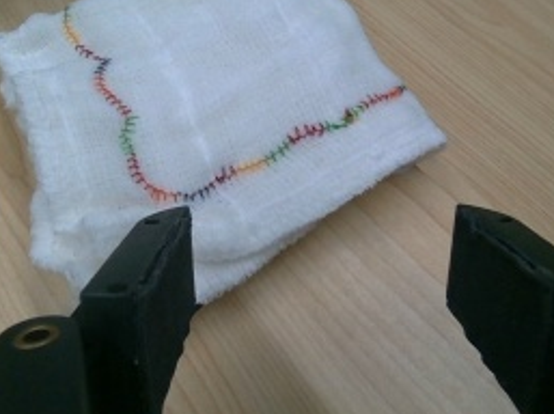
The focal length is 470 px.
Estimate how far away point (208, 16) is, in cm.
17.4
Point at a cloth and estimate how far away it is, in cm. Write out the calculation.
Position in the image: (203, 93)
Endpoints: (33, 216), (344, 2)
Size in pixels = sqrt((344 - 33)^2 + (216 - 2)^2) = 378 px
Physical size ≈ 13.2 cm
Distance from the camera = focal length * physical size / size in pixels = 470 * 13.2 / 378 = 16.4 cm
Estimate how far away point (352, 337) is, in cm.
15.2
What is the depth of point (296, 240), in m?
0.154
